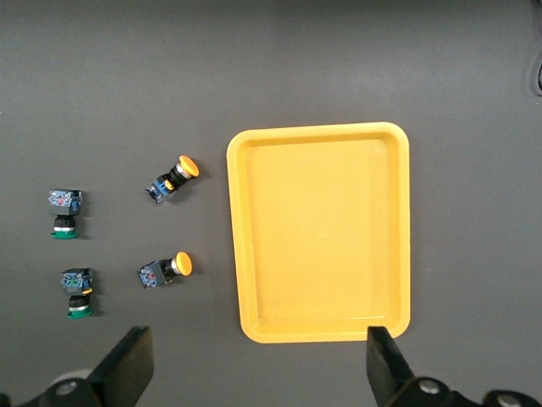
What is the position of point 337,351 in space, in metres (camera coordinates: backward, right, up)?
(-0.604, 0.111, -0.247)

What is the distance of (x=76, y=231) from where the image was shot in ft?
2.00

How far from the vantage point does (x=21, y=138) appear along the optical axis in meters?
0.60

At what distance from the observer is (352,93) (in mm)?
547

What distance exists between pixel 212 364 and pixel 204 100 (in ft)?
1.44

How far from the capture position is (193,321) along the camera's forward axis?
2.024ft

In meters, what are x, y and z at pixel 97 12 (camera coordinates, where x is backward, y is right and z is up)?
(-0.560, -0.264, 0.289)

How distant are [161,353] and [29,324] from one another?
0.789 feet

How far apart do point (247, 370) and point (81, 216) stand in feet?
1.25

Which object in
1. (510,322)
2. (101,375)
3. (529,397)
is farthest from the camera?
(510,322)

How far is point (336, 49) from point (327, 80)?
0.04 meters

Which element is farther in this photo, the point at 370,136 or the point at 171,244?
the point at 171,244

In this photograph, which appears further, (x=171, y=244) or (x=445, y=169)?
(x=171, y=244)

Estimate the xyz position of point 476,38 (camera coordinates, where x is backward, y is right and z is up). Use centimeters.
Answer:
(-52.3, 29.5, 23.7)

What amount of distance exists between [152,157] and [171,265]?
0.567 ft

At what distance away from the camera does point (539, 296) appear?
1.854ft

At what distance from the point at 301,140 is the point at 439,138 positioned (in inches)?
8.11

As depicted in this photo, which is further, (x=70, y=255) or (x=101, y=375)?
(x=70, y=255)

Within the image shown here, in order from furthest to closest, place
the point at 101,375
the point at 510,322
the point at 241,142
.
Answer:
the point at 510,322 > the point at 241,142 > the point at 101,375

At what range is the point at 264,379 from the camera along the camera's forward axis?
621mm

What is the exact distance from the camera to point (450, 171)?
550 millimetres

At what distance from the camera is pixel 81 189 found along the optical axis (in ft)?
1.97

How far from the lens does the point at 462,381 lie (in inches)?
23.37
